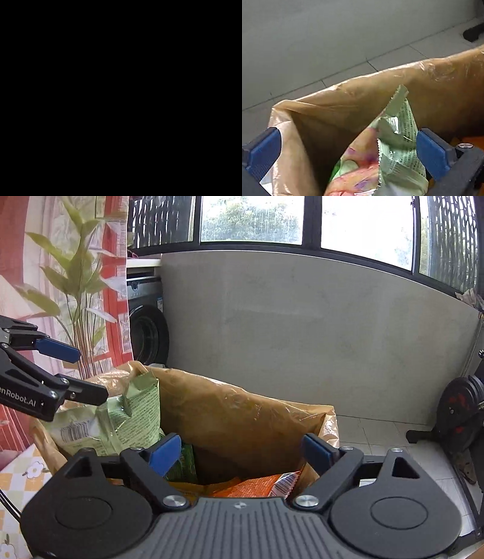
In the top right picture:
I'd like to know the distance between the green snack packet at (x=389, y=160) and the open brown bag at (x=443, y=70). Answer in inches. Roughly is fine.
6 inches

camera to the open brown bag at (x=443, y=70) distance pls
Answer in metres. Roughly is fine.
0.30 metres

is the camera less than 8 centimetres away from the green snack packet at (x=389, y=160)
no

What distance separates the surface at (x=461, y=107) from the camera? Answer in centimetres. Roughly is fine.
32 centimetres

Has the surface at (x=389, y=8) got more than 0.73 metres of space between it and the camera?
yes

